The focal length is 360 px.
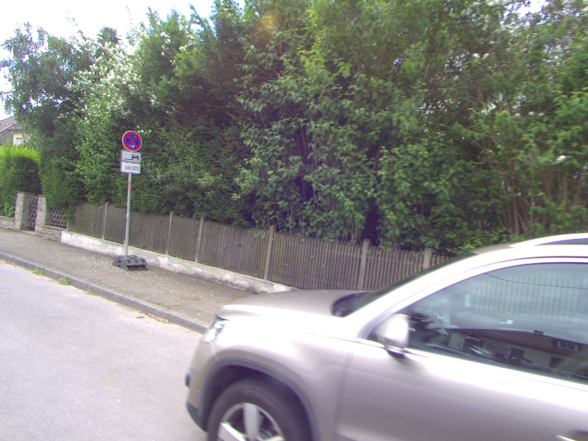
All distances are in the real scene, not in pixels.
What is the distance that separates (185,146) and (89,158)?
3535 mm

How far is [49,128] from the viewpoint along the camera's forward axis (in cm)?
1120

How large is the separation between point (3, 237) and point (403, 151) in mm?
11651

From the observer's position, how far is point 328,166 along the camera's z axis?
6033mm

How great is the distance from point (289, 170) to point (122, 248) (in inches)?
214

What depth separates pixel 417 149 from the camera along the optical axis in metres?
5.05

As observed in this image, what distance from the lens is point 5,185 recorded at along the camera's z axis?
1280 cm

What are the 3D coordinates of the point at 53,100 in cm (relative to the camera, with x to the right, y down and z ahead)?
(-753, -363, 1188)

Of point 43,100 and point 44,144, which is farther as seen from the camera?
point 43,100

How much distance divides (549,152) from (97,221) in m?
10.3

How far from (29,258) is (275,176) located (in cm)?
596

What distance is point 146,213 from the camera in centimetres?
890

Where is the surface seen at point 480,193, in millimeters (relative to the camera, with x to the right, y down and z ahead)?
(2574, -358, 4889)

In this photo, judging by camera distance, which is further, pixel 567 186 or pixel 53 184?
pixel 53 184

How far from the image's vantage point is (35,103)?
38.2 feet

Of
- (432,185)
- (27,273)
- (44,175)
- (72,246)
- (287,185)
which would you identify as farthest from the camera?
(44,175)

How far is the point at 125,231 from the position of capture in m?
9.39

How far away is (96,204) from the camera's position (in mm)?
10180

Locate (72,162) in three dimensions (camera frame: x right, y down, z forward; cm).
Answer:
(-619, -155, 1054)

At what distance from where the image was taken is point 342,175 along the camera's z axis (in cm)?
570

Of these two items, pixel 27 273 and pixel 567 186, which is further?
pixel 27 273

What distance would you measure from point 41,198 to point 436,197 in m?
11.9

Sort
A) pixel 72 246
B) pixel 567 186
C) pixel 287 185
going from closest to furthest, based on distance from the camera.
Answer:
pixel 567 186 → pixel 287 185 → pixel 72 246
